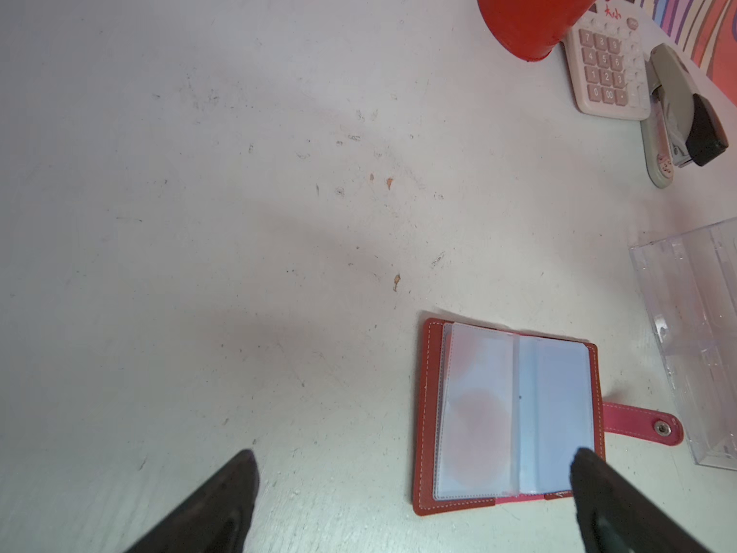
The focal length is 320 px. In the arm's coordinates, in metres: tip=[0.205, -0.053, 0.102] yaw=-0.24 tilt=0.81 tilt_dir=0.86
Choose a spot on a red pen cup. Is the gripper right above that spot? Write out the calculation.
Red pen cup: pixel (529, 25)
Where the gripper would land: (336, 425)
Error right in the image: about 0.141 m
Error up in the image: about 0.295 m
Image right, in the arm's axes = (cos(yaw), sin(yaw)) = (cos(-0.24), sin(-0.24)) = (0.971, -0.238)
Image up, in the arm's axes = (-sin(yaw), cos(yaw)) = (0.238, 0.971)
Move = error right * image right + error up * image up = 0.141 * (0.971, -0.238) + 0.295 * (0.238, 0.971) = (0.207, 0.253) m
Goal = tip + move = (0.205, -0.053) + (0.207, 0.253) = (0.412, 0.200) m
Length of the move = sqrt(0.207^2 + 0.253^2) = 0.327 m
Lined up (within 0.02 m)? 0.327 >= 0.02, so no
